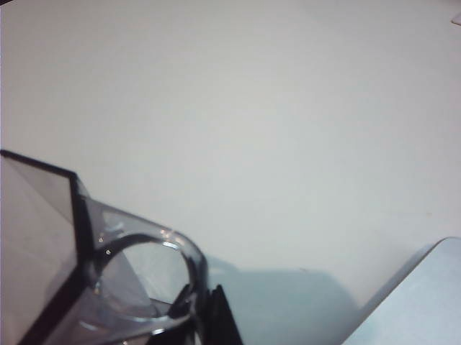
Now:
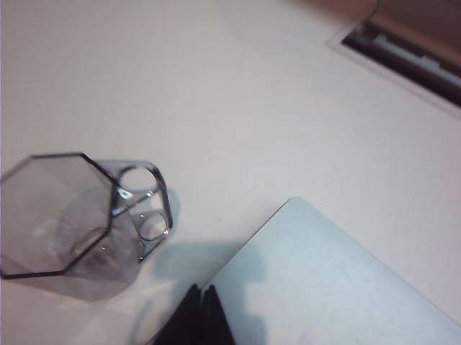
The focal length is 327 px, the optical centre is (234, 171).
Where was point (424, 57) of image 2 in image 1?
out of view
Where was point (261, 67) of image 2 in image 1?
[355, 51]
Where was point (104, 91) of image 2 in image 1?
[146, 91]
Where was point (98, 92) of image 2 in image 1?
[138, 92]
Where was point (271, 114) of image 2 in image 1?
[377, 109]
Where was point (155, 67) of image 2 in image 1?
[210, 61]
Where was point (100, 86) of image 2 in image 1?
[142, 86]
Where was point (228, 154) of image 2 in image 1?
[310, 167]
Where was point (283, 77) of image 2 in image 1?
[390, 60]
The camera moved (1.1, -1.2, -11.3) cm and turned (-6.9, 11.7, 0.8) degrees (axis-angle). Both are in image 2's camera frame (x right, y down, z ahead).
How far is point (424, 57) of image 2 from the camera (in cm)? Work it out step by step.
Same point in image 1: out of view, so can't triangulate
Depth by eye ≈ 40.2 cm
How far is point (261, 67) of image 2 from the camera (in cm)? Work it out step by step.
Same point in image 1: (355, 51)
Lens distortion: small
Without the rotation = (355, 51) rotated by (6.9, -11.7, -0.8) degrees = (286, 11)
Parallax in y = 11 - 67 = -56 px
Pixels from centre = 11 - 171 = -160 px
Depth = (focal length · move down - pixels from centre · move ahead) / parallax = (327 · (-1.2) - (-160) · (-11.3)) / (-56) = (-392.4 - 1808) / (-56) = -2200.4 / (-56) = 39.3 cm
